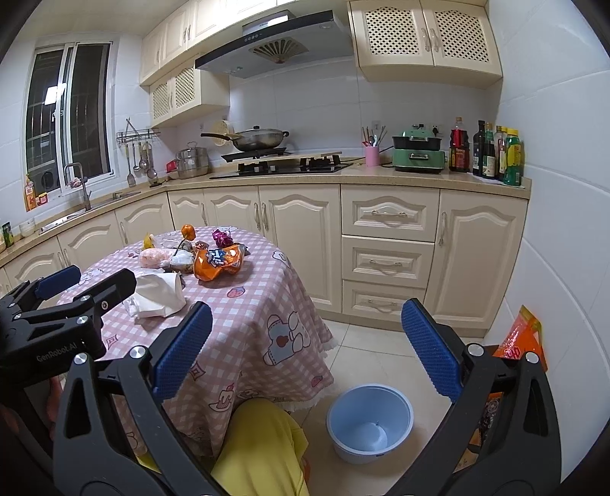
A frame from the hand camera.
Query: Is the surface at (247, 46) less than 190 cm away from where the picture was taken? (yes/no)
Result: yes
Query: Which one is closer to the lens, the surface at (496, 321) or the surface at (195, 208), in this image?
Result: the surface at (496, 321)
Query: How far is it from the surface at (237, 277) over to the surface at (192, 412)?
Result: 24.7 cm
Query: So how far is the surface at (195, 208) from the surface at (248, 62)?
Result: 102.7 cm
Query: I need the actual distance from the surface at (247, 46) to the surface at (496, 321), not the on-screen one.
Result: 190.9 cm
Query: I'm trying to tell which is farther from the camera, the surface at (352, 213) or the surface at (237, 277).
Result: the surface at (352, 213)
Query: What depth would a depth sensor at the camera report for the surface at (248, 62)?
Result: 121.1 cm
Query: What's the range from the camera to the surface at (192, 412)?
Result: 24.6 cm
